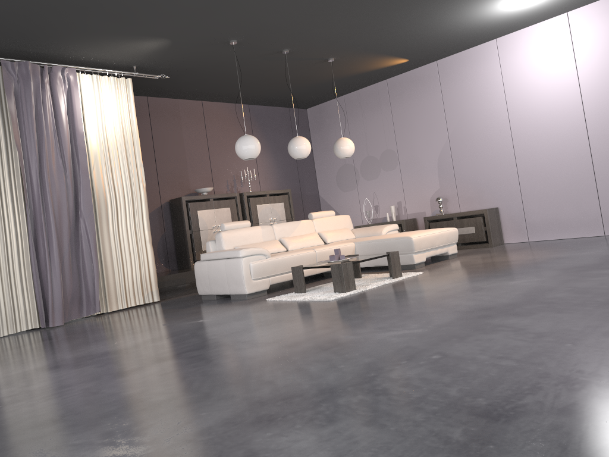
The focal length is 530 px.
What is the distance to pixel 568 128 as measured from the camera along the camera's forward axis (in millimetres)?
7098

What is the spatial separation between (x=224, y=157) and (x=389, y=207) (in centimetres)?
301

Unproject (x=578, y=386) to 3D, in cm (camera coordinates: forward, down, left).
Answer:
(180, 63, -94)

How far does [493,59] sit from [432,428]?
7.16 m

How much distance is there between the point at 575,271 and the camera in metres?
4.31

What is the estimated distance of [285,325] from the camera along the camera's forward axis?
146 inches

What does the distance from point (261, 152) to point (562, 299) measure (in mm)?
6927

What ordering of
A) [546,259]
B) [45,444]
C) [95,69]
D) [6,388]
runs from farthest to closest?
[95,69] > [546,259] > [6,388] > [45,444]

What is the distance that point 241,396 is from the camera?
2.22 metres

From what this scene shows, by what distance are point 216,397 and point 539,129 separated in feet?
21.5

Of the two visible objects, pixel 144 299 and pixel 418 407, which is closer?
pixel 418 407

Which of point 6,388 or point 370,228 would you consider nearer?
point 6,388

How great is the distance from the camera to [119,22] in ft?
17.6

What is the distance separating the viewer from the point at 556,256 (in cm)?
542

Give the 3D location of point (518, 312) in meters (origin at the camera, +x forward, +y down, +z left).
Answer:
(3.08, 0.64, -1.26)

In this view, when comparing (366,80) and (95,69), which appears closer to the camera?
(95,69)

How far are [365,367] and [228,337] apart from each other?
146 centimetres

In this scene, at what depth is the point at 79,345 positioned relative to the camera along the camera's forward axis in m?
4.14

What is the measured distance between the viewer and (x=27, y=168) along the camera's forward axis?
5.61 m

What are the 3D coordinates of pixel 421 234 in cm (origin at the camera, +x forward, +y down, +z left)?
(625, 38, -139)

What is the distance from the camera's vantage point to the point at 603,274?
398 cm

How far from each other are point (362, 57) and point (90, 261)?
4.64 m

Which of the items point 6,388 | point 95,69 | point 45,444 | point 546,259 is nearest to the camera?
point 45,444
